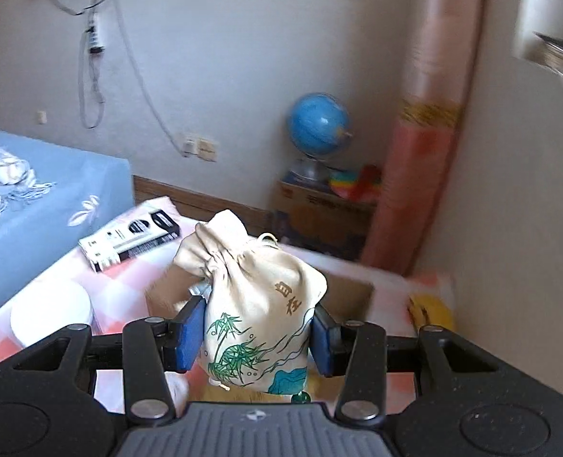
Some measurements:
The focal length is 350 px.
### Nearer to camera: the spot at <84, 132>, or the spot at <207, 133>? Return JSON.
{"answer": "spot at <207, 133>"}

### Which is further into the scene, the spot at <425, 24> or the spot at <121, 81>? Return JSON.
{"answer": "spot at <121, 81>"}

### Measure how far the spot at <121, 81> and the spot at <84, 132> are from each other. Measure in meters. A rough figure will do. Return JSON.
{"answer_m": 0.4}

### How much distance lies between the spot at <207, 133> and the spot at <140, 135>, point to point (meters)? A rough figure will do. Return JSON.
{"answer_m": 0.4}

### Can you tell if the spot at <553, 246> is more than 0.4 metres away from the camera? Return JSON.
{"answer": false}

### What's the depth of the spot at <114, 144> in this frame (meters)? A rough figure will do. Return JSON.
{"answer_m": 1.6}

